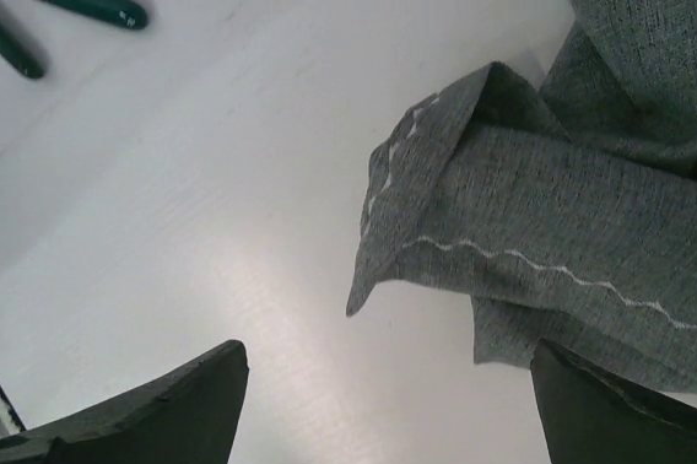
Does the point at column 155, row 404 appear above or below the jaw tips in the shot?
Below.

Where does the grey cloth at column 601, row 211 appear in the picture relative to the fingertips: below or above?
Above.

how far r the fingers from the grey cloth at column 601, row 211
Roughly 103 millimeters.

